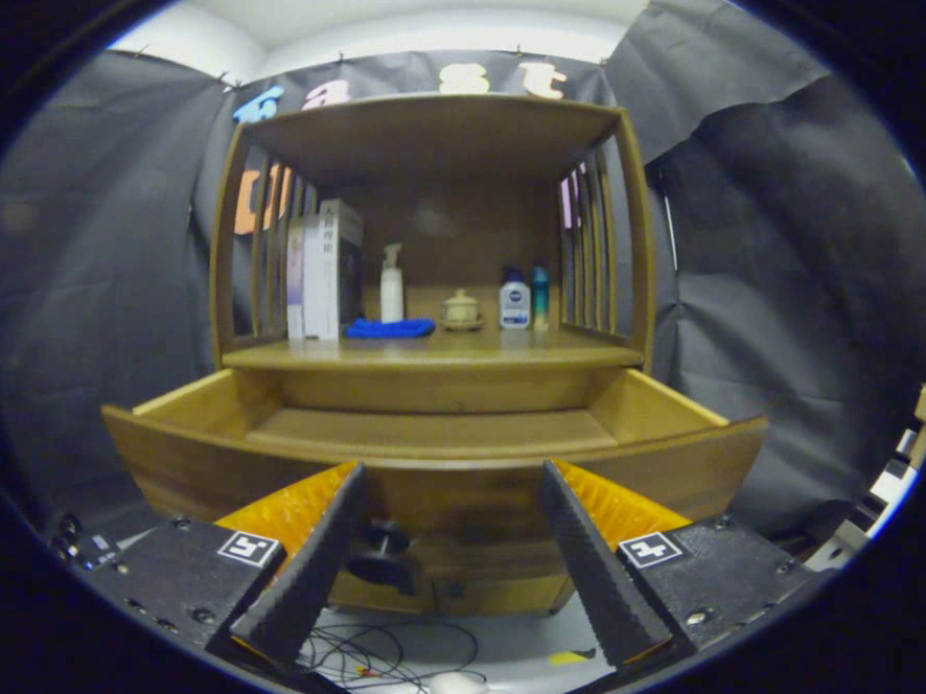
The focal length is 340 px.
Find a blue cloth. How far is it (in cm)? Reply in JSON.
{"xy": [411, 327], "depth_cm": 57.1}
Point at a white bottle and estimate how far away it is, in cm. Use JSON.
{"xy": [392, 278], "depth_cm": 64.7}
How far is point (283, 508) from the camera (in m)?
0.09
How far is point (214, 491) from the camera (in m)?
0.15
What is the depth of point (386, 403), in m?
0.49
